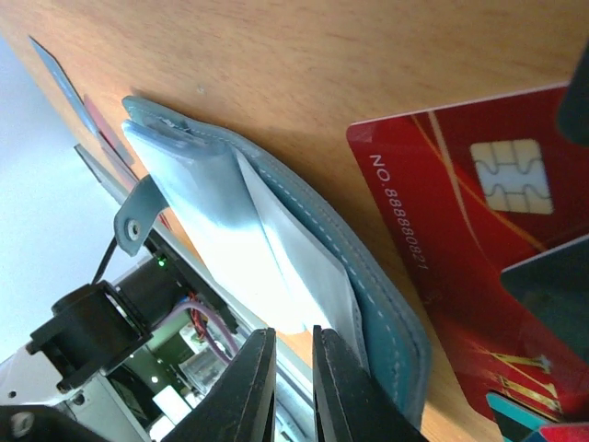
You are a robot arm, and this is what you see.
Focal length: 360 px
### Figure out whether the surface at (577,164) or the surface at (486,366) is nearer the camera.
The surface at (577,164).

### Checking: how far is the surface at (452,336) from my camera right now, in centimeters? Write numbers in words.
Eight centimetres.

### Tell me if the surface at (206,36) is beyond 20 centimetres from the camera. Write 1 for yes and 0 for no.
0

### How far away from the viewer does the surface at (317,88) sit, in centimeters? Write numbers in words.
Six centimetres.

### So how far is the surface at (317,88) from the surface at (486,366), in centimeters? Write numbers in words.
Seven centimetres.

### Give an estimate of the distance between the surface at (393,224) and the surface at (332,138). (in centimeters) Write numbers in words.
Two centimetres.

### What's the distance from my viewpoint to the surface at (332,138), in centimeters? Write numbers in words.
Seven centimetres.

